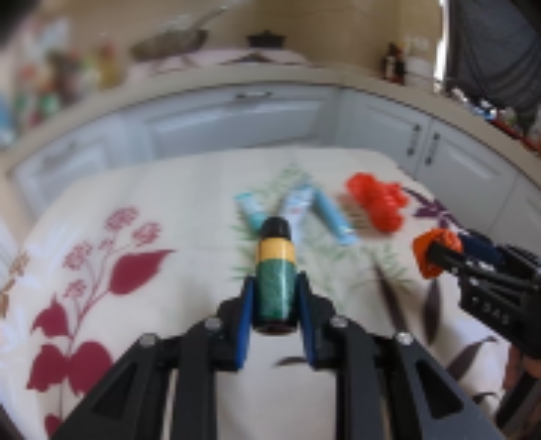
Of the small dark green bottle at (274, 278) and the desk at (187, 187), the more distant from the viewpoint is the desk.
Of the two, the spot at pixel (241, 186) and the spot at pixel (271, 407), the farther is the spot at pixel (241, 186).
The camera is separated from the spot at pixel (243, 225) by 244 mm.
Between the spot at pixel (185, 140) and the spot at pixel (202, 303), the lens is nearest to the spot at pixel (202, 303).
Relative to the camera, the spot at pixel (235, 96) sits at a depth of 566 mm.
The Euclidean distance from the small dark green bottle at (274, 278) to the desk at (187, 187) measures 250 mm.
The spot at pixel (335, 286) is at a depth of 183 mm.
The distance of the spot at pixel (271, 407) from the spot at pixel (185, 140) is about 639 mm.
